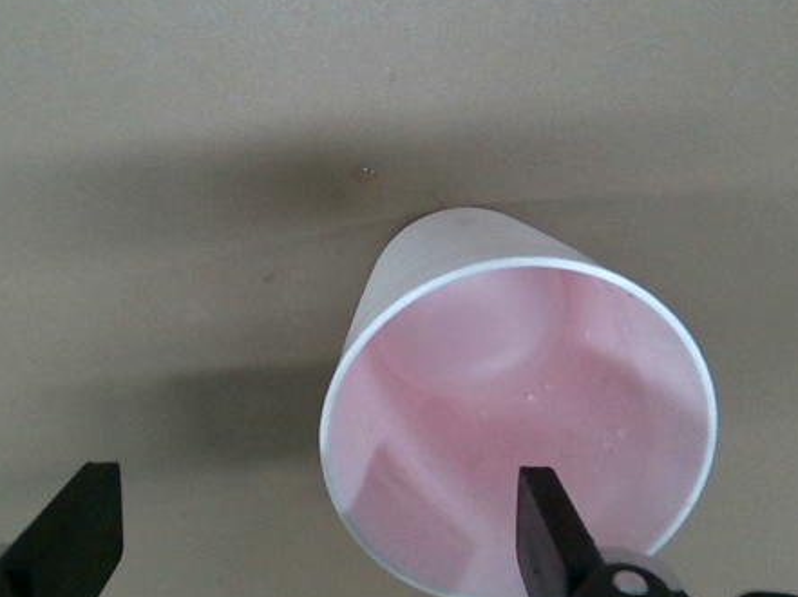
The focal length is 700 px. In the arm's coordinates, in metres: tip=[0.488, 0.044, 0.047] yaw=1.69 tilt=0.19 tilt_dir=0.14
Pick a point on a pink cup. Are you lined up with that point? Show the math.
Pink cup: pixel (502, 355)
Where the gripper would land: (331, 368)
Offset right in the image ≈ 0.052 m
Offset up in the image ≈ 0.005 m
Image right, in the arm's axes = (cos(yaw), sin(yaw)) = (cos(1.69), sin(1.69)) = (-0.119, 0.993)
Image up, in the arm's axes = (-sin(yaw), cos(yaw)) = (-0.993, -0.119)
Move = offset right * image right + offset up * image up = 0.052 * (-0.119, 0.993) + 0.005 * (-0.993, -0.119) = (-0.011, 0.051) m
Target = tip + move = (0.488, 0.044) + (-0.011, 0.051) = (0.477, 0.095) m
Length of the move = sqrt((-0.011)^2 + 0.051^2) = 0.052 m
Lined up (within 0.02 m)? 0.052 >= 0.02, so no
